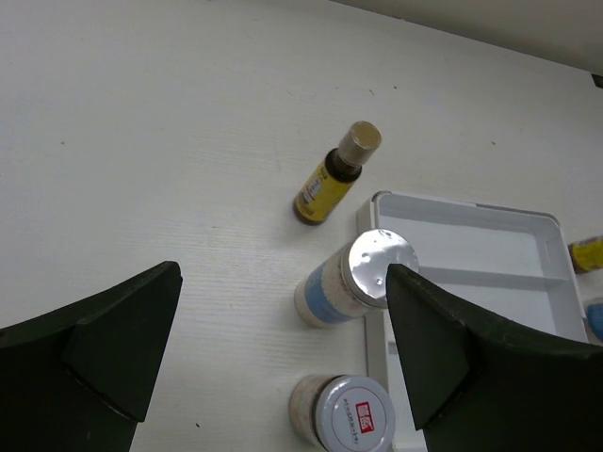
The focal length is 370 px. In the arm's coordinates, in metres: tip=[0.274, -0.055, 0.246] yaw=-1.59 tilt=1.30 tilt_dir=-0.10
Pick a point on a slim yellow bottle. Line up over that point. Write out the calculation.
Slim yellow bottle: pixel (337, 171)
Going straight down, the gripper lands at: (219, 339)
Gap right in the image ≈ 0.081 m
Gap up in the image ≈ 0.137 m
Image right, in the arm's axes = (cos(yaw), sin(yaw)) = (cos(-1.59), sin(-1.59)) = (-0.019, -1.000)
Image up, in the arm's axes = (-sin(yaw), cos(yaw)) = (1.000, -0.019)
Move = gap right · image right + gap up · image up = 0.081 · (-0.019, -1.000) + 0.137 · (1.000, -0.019) = (0.135, -0.084) m
Target = tip + move = (0.274, -0.055) + (0.135, -0.084) = (0.409, -0.139) m
Distance to move = √(0.135² + (-0.084)²) = 0.159 m
Already lined up (within 0.02 m)? 0.159 ≥ 0.02, so no
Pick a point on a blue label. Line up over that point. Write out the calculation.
Blue label: pixel (318, 305)
Going straight down, the gripper lands at: (219, 339)
Gap right in the image ≈ 0.079 m
Gap up in the image ≈ 0.026 m
Image right, in the arm's axes = (cos(yaw), sin(yaw)) = (cos(-1.59), sin(-1.59)) = (-0.019, -1.000)
Image up, in the arm's axes = (-sin(yaw), cos(yaw)) = (1.000, -0.019)
Move = gap right · image right + gap up · image up = 0.079 · (-0.019, -1.000) + 0.026 · (1.000, -0.019) = (0.024, -0.079) m
Target = tip + move = (0.274, -0.055) + (0.024, -0.079) = (0.298, -0.134) m
Distance to move = √(0.024² + (-0.079)²) = 0.083 m
Already lined up (within 0.02 m)? 0.083 ≥ 0.02, so no
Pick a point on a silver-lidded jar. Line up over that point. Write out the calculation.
Silver-lidded jar: pixel (344, 289)
Going straight down, the gripper lands at: (219, 339)
Gap right in the image ≈ 0.075 m
Gap up in the image ≈ 0.024 m
Image right, in the arm's axes = (cos(yaw), sin(yaw)) = (cos(-1.59), sin(-1.59)) = (-0.019, -1.000)
Image up, in the arm's axes = (-sin(yaw), cos(yaw)) = (1.000, -0.019)
Move = gap right · image right + gap up · image up = 0.075 · (-0.019, -1.000) + 0.024 · (1.000, -0.019) = (0.023, -0.075) m
Target = tip + move = (0.274, -0.055) + (0.023, -0.075) = (0.297, -0.130) m
Distance to move = √(0.023² + (-0.075)²) = 0.078 m
Already lined up (within 0.02 m)? 0.078 ≥ 0.02, so no
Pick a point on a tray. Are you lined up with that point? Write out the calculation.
Tray: pixel (501, 258)
Going straight down, the gripper lands at: (219, 339)
Gap right in the image ≈ 0.350 m
Gap up in the image ≈ 0.113 m
Image right, in the arm's axes = (cos(yaw), sin(yaw)) = (cos(-1.59), sin(-1.59)) = (-0.019, -1.000)
Image up, in the arm's axes = (-sin(yaw), cos(yaw)) = (1.000, -0.019)
Move = gap right · image right + gap up · image up = 0.350 · (-0.019, -1.000) + 0.113 · (1.000, -0.019) = (0.106, -0.352) m
Target = tip + move = (0.274, -0.055) + (0.106, -0.352) = (0.380, -0.407) m
Distance to move = √(0.106² + (-0.352)²) = 0.368 m
Lined up (within 0.02 m)? 0.368 ≥ 0.02, so no
